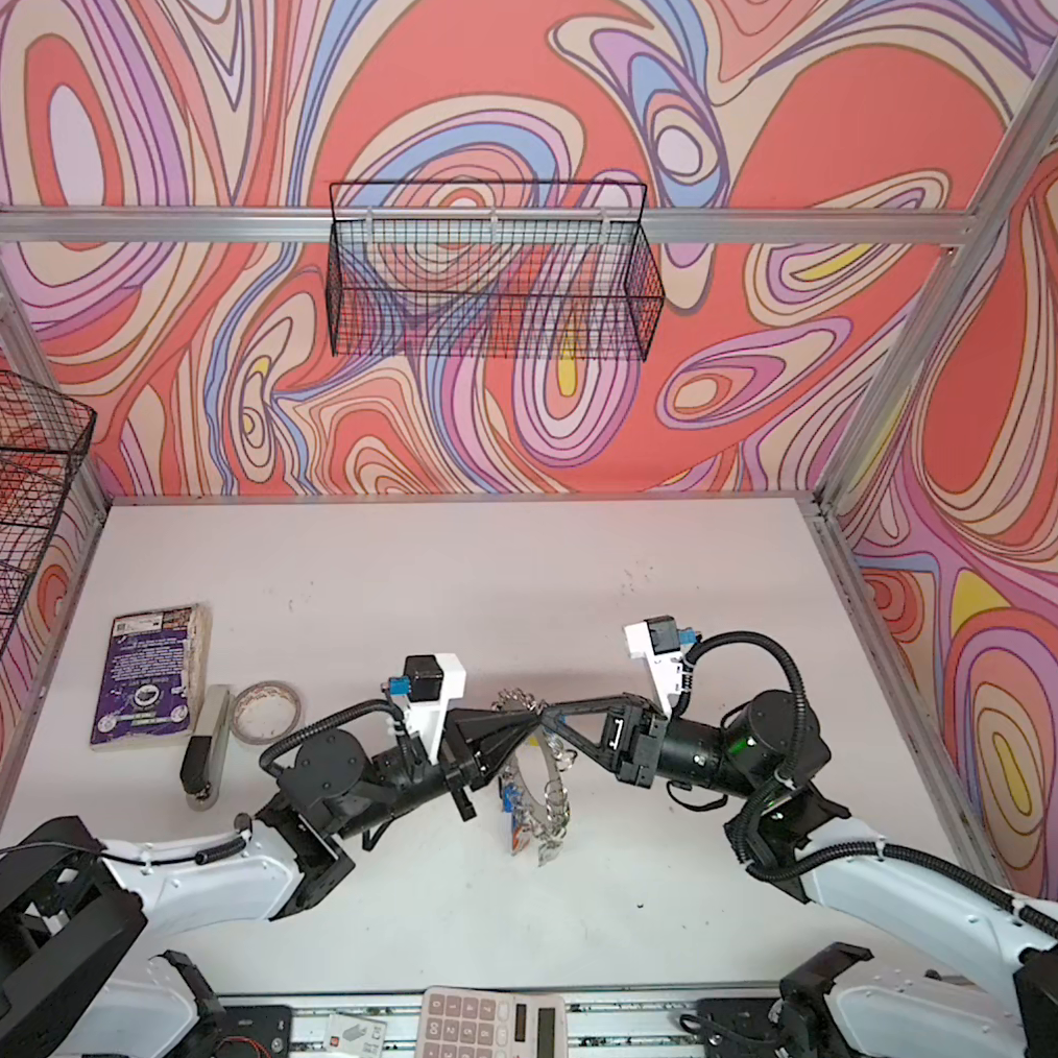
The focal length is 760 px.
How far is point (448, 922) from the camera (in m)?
0.83
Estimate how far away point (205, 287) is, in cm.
100.6
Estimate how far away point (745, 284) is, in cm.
102.2
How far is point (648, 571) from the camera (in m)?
1.15
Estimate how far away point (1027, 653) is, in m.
0.86
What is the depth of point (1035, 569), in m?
0.85
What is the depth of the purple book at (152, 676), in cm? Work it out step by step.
True span ≈ 14.0 cm
Opposite edges: (101, 672), (204, 681)
Apparent span = √((204 − 101)² + (681 − 672)²) = 103 px
Distance from the camera = focal length × true span / apparent span = 760 × 14.0 / 103 = 103.3 cm
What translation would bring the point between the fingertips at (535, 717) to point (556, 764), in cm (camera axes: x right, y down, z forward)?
1.7, 3.9, -1.7
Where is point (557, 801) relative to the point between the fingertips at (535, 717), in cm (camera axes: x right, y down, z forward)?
1.9, 7.6, -0.8
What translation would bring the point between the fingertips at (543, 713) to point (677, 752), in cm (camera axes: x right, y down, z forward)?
11.3, 2.8, -4.0
